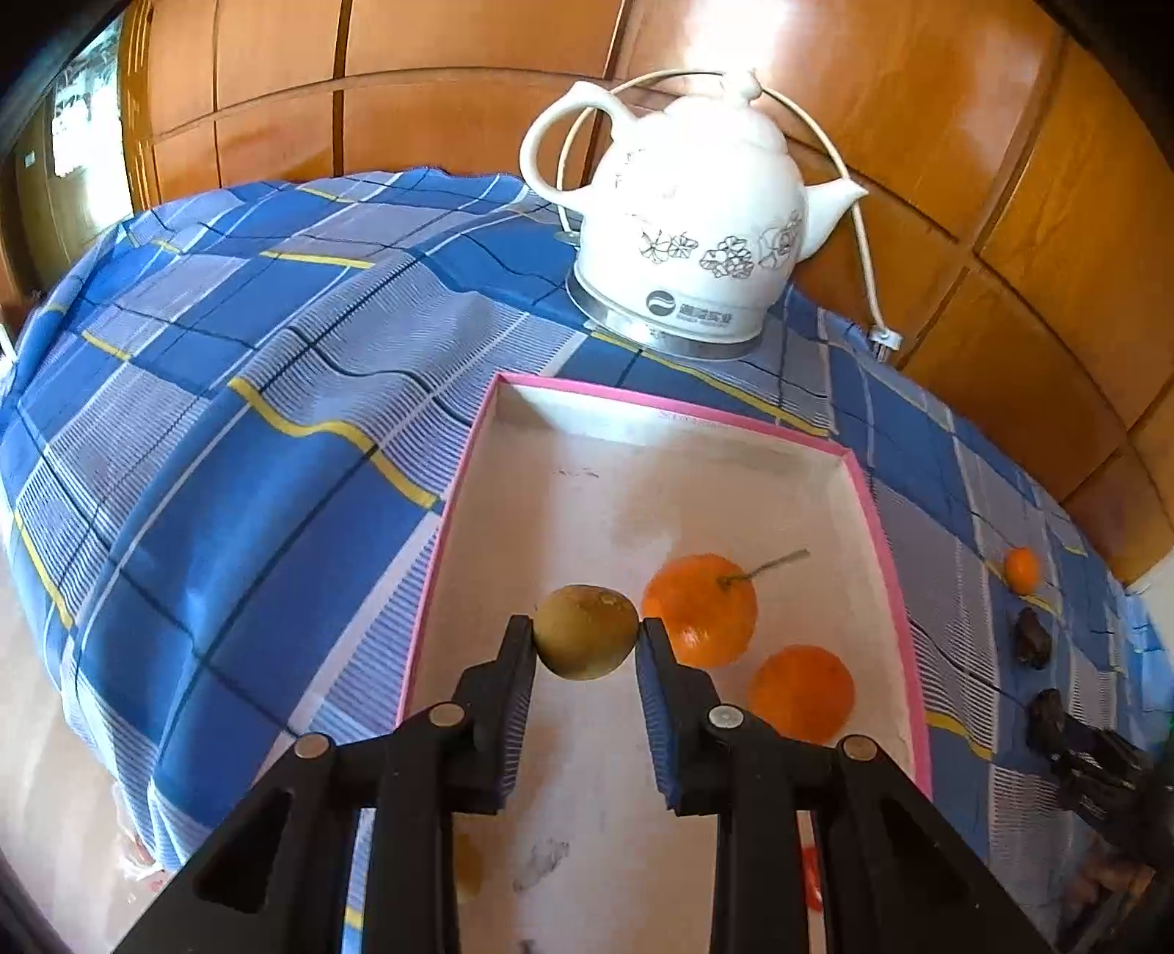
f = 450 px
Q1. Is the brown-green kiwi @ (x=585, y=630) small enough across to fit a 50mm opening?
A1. yes

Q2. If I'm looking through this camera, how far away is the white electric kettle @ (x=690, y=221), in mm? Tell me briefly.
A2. Maybe 209mm.

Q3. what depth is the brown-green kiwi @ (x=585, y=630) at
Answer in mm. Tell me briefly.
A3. The camera is 105mm from the brown-green kiwi @ (x=585, y=630).

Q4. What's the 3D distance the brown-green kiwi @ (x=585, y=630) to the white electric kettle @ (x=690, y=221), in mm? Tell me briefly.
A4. Looks like 225mm.

